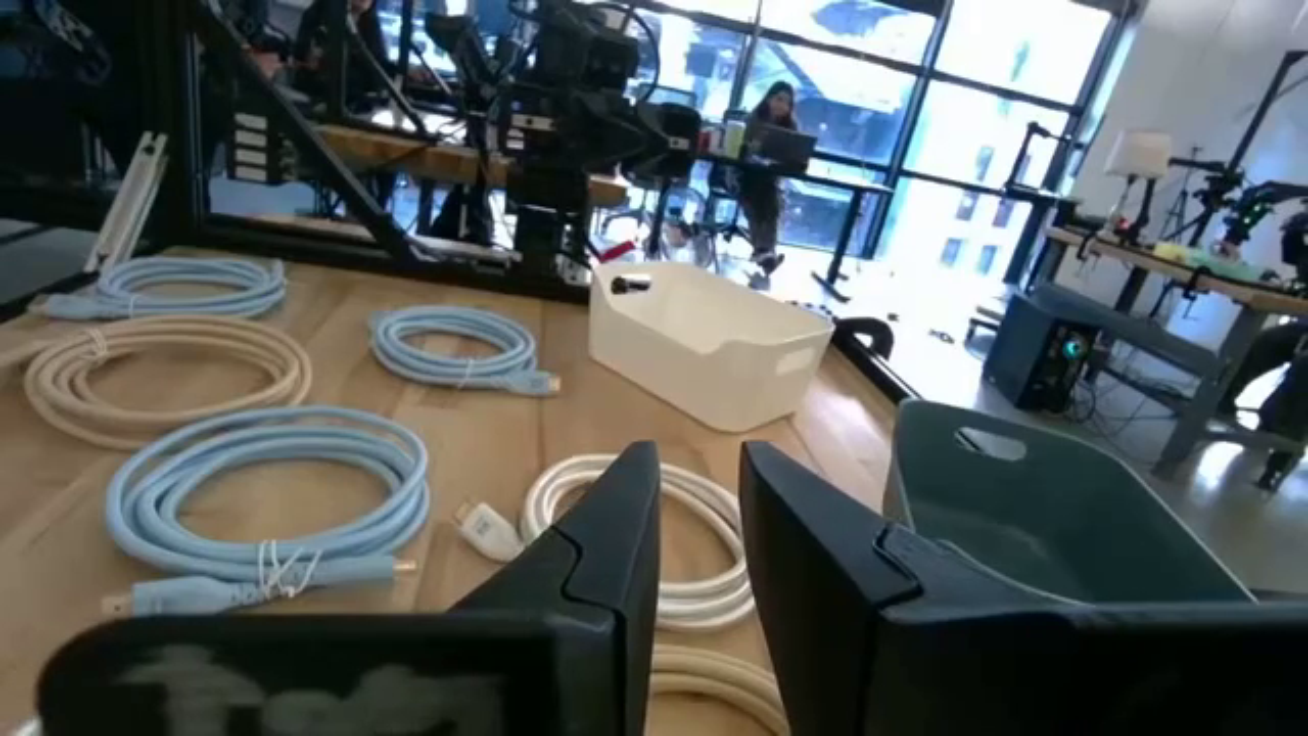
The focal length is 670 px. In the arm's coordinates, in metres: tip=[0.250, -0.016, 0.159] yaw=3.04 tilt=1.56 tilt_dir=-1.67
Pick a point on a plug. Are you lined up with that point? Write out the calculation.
Plug: pixel (487, 530)
Going straight down, the gripper lands: below the image
Error right in the image ≈ -0.073 m
Error up in the image ≈ 0.202 m
Image right, in the arm's axes = (cos(yaw), sin(yaw)) = (cos(3.04), sin(3.04)) = (-0.995, 0.101)
Image up, in the arm's axes = (-sin(yaw), cos(yaw)) = (-0.101, -0.995)
Move = error right × image right + error up × image up = -0.073 × (-0.995, 0.101) + 0.202 × (-0.101, -0.995) = (0.052, -0.208) m
New position = tip + move = (0.250, -0.016) + (0.052, -0.208) = (0.302, -0.224) m
Length of the move = √(0.052² + (-0.208)²) = 0.214 m
Lined up (within 0.02 m)? 0.214 ≥ 0.02, so no
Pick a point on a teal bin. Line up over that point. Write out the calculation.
Teal bin: pixel (1010, 491)
Going straight down, the gripper lands: below the image
Error right in the image ≈ 0.265 m
Error up in the image ≈ 0.304 m
Image right, in the arm's axes = (cos(yaw), sin(yaw)) = (cos(3.04), sin(3.04)) = (-0.995, 0.101)
Image up, in the arm's axes = (-sin(yaw), cos(yaw)) = (-0.101, -0.995)
Move = error right × image right + error up × image up = 0.265 × (-0.995, 0.101) + 0.304 × (-0.101, -0.995) = (-0.294, -0.276) m
New position = tip + move = (0.250, -0.016) + (-0.294, -0.276) = (-0.044, -0.292) m
Length of the move = √((-0.294)² + (-0.276)²) = 0.403 m
Already lined up (within 0.02 m)? 0.403 ≥ 0.02, so no
